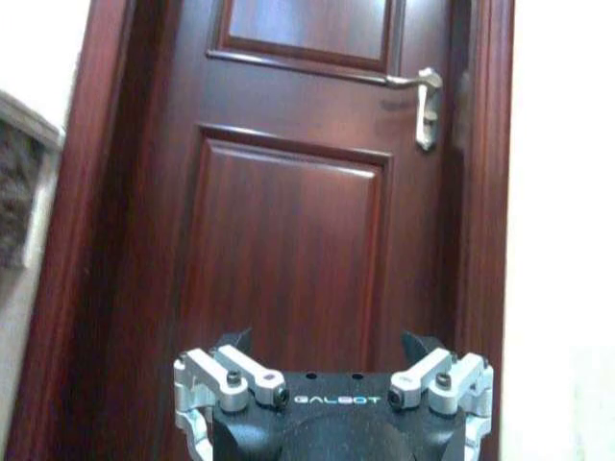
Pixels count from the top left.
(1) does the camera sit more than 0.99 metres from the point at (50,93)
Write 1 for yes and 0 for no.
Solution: 0
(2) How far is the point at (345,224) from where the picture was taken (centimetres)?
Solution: 67.7 centimetres from the camera.
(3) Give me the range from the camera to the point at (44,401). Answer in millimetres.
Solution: I'd estimate 534 millimetres.
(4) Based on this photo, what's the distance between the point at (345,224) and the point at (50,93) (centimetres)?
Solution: About 60.1 centimetres apart.
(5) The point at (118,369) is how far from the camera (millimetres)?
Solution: Somewhere near 637 millimetres.
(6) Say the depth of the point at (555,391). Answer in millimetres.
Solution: The point at (555,391) sits about 489 millimetres away.
